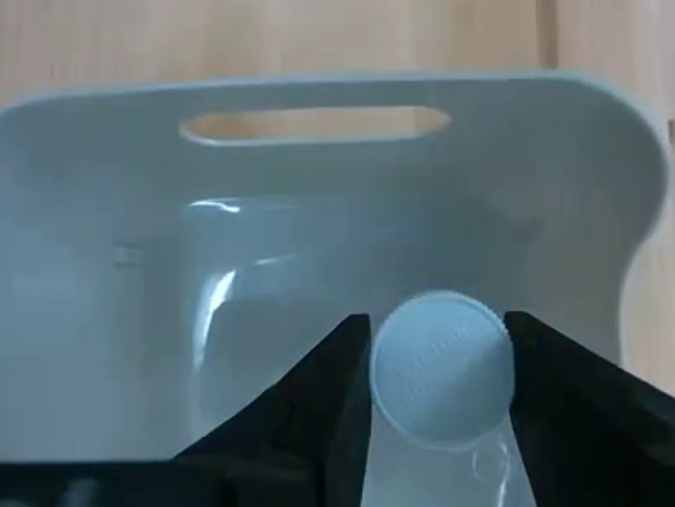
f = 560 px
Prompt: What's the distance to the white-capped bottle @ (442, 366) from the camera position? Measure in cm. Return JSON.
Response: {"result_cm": 8.5}

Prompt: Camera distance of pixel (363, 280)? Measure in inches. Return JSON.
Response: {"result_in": 6.1}

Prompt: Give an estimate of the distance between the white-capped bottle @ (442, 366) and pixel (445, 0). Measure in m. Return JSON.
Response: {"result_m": 0.137}

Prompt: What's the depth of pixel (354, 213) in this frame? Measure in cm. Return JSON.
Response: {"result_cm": 15.3}

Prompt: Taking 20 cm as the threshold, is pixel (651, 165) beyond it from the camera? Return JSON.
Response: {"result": false}

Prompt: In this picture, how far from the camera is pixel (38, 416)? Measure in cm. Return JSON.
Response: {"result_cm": 12.1}

